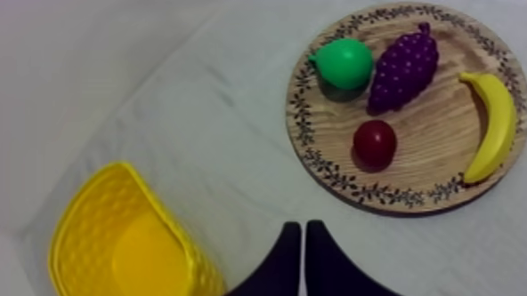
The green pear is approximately 7.0cm in width.
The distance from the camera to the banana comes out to 32.9cm.
